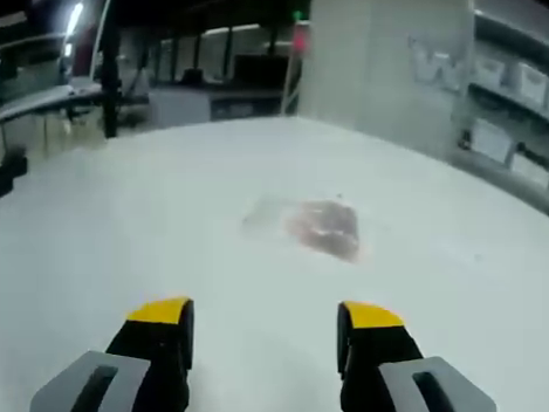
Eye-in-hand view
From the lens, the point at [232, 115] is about 7.0 feet away.
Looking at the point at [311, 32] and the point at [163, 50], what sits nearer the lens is the point at [311, 32].
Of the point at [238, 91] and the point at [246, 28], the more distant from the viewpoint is the point at [246, 28].
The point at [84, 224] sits 0.7 feet from the camera.
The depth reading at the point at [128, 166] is 1.2 feet.
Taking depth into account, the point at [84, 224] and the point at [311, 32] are 9.2 feet apart.
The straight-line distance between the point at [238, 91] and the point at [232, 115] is 0.8 feet.
